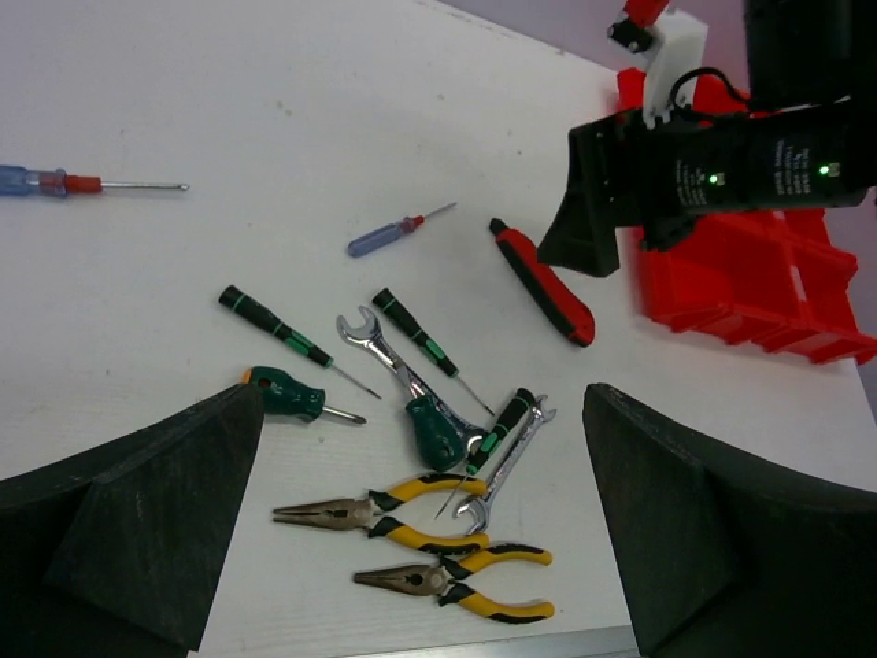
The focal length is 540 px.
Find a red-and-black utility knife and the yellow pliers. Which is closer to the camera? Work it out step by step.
Red-and-black utility knife: pixel (565, 309), depth: about 52.9 cm
Yellow pliers: pixel (346, 513), depth: about 38.8 cm
Depths: 38.8 < 52.9
Answer: yellow pliers
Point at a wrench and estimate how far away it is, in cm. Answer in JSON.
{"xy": [476, 506], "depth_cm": 43.5}
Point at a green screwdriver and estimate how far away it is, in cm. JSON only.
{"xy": [288, 396], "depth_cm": 38.2}
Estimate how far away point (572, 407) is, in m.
0.515
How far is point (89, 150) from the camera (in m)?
0.415
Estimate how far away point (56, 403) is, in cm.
34.7
